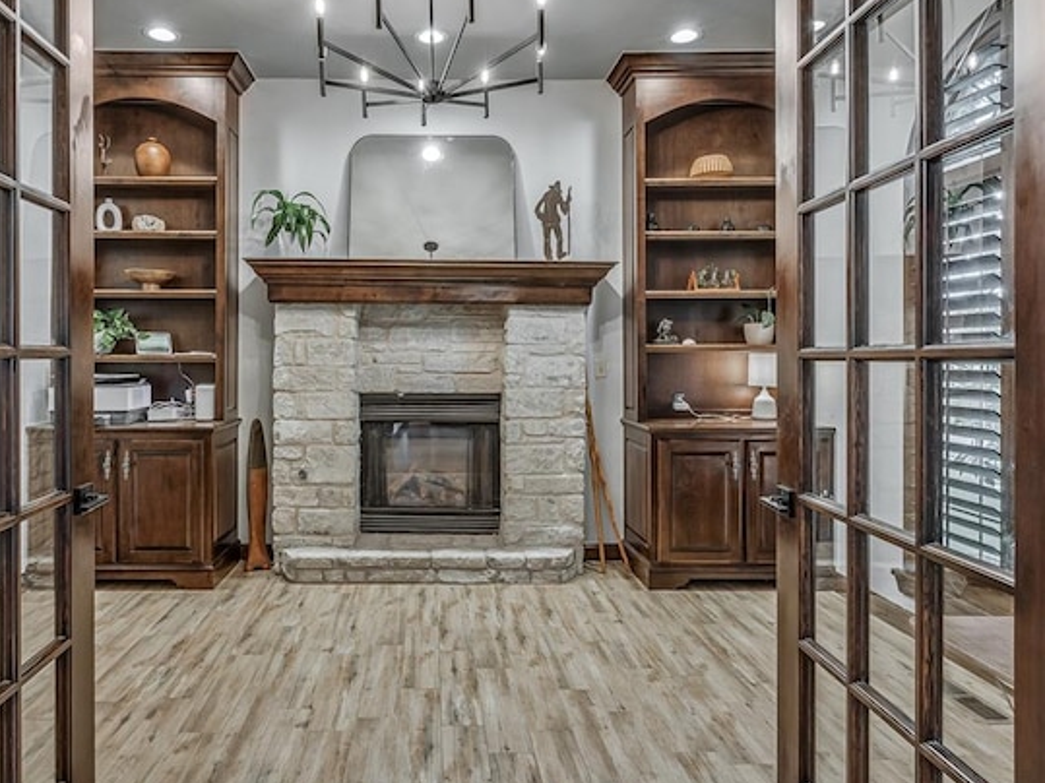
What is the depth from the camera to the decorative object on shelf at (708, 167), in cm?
439.8
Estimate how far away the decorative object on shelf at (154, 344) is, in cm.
444.1
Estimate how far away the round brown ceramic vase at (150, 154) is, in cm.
443.8
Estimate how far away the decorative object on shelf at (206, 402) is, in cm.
434.4
